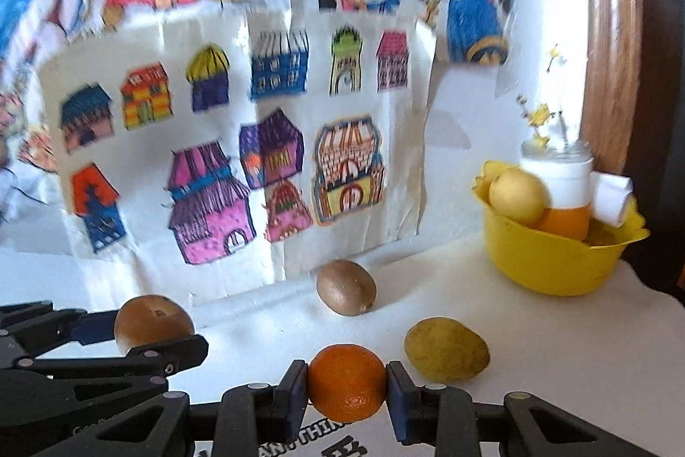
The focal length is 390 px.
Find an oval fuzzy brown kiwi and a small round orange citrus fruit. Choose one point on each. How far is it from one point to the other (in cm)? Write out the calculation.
Oval fuzzy brown kiwi: at (345, 288), depth: about 37.9 cm
Small round orange citrus fruit: at (348, 382), depth: about 12.9 cm
Gap in the image plane: about 2.6 cm
Depth gap = 37.9 - 12.9 = 25.0 cm
Distance = sqrt(gap in the image plane^2 + depth gap^2) = sqrt(2.6^2 + 25.0^2) = 25.1 cm
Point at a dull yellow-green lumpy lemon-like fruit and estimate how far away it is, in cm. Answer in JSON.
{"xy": [447, 350], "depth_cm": 29.7}
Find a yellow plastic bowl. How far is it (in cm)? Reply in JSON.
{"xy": [549, 263], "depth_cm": 35.4}
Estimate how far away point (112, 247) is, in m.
0.30
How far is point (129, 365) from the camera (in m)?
0.15
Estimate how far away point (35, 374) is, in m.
0.12
